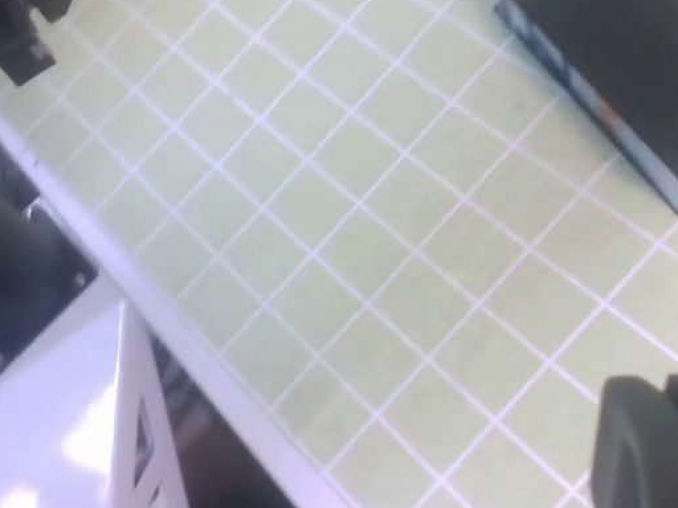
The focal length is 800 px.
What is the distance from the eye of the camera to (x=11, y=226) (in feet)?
1.58

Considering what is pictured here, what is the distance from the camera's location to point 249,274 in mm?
484

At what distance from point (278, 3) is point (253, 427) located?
11.34 inches

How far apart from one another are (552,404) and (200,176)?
265mm

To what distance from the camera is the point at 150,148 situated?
0.55 m

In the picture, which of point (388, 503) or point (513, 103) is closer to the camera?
point (388, 503)

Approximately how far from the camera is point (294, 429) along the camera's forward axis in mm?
438

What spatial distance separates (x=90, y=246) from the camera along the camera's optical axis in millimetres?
536

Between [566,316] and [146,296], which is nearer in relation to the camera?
[566,316]

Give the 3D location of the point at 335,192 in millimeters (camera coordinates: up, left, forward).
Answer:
(37, 2, 482)

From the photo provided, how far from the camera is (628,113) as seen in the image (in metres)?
0.41

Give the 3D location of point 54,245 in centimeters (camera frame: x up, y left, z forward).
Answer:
(0.5, 17.9, 51.5)

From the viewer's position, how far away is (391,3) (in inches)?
20.48

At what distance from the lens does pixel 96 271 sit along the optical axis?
0.53 m

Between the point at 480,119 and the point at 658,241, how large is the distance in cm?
12.3

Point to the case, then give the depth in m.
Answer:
(642, 70), 0.413 m

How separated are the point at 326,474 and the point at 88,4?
0.41 m

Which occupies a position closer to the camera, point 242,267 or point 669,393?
point 669,393
